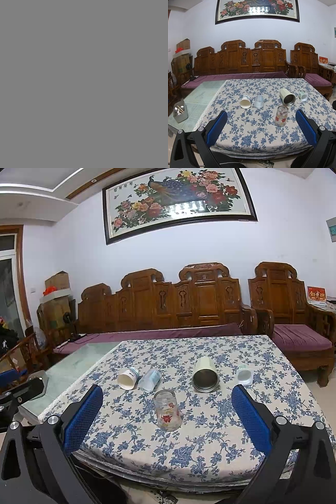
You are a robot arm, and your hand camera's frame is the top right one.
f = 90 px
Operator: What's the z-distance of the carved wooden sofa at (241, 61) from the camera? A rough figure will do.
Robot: Depth: 1.6 meters.
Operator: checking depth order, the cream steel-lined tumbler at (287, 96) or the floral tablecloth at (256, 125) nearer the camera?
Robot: It looks like the floral tablecloth is nearer.
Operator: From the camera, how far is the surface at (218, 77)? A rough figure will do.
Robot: 1.5 meters, roughly.
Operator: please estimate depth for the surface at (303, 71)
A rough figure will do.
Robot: Close to 1.1 meters.
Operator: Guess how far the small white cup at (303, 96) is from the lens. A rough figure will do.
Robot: I'd say 0.5 meters.
